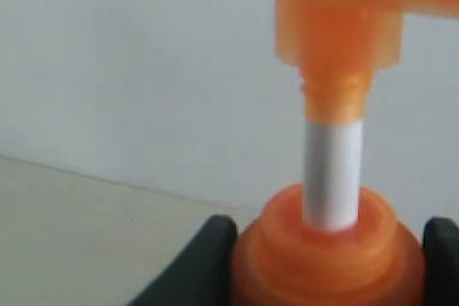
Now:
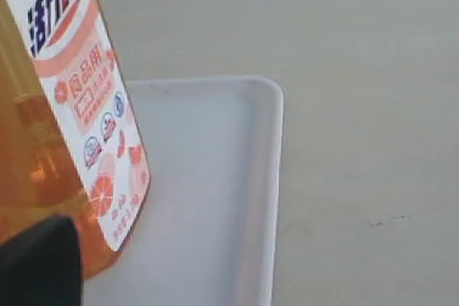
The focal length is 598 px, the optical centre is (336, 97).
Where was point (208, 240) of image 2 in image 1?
out of view
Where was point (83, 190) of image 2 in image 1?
out of view
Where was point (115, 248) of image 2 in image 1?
out of view
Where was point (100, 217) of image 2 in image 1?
out of view
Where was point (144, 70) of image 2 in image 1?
out of view
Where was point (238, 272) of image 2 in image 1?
out of view
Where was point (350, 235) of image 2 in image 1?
out of view
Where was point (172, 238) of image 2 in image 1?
out of view
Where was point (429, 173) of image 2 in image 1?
out of view
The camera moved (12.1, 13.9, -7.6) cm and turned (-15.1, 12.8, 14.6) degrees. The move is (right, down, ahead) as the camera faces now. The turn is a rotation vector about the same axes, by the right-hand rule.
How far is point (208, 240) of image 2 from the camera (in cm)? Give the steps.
Same point in image 1: out of view, so can't triangulate
Depth ≈ 32.7 cm
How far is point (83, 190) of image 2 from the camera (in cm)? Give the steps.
Same point in image 1: out of view, so can't triangulate
Depth ≈ 28.3 cm
